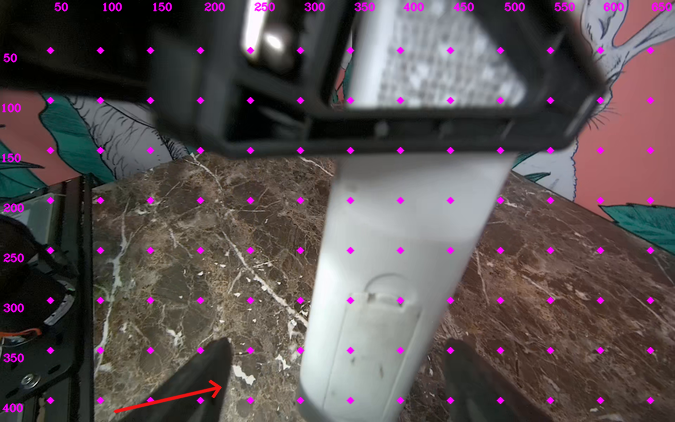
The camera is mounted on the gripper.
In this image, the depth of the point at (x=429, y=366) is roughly 26.4 centimetres.
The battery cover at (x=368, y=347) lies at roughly 8.6 centimetres from the camera.
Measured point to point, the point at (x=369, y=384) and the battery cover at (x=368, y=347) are 1.8 centimetres apart.
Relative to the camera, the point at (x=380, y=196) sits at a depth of 6.8 centimetres.
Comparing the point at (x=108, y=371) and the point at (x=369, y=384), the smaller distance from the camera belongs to the point at (x=369, y=384).
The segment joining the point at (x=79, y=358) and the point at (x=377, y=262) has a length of 39.2 centimetres.
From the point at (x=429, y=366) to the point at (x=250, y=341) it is 20.9 centimetres.
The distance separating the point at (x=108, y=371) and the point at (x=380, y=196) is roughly 37.6 centimetres.
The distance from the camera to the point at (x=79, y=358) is 27.3 centimetres.
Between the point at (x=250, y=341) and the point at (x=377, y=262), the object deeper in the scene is the point at (x=250, y=341).
